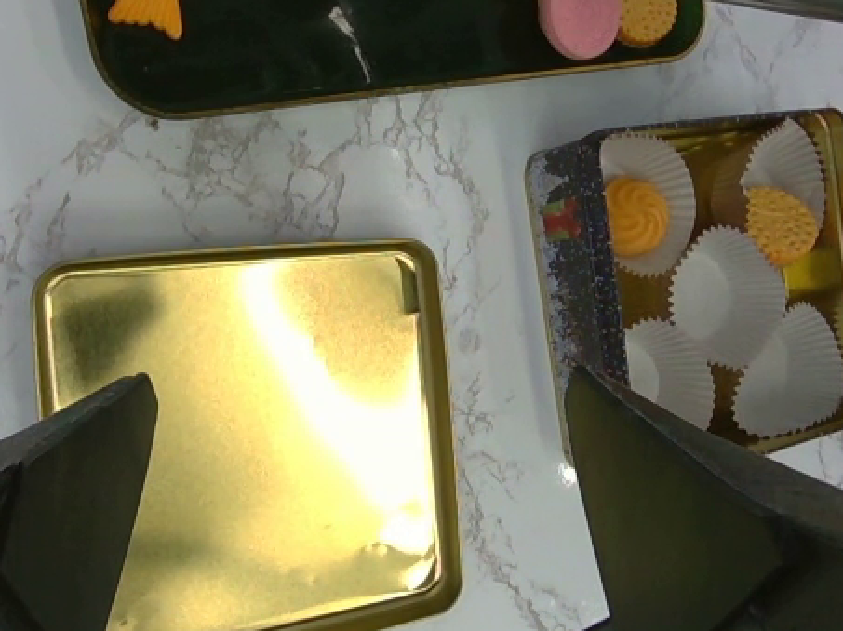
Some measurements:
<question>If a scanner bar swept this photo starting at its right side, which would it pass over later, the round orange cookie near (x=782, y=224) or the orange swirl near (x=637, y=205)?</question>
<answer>the orange swirl</answer>
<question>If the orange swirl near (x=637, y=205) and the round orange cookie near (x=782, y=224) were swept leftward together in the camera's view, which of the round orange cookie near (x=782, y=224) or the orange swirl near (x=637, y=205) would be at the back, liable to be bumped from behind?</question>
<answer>the round orange cookie</answer>
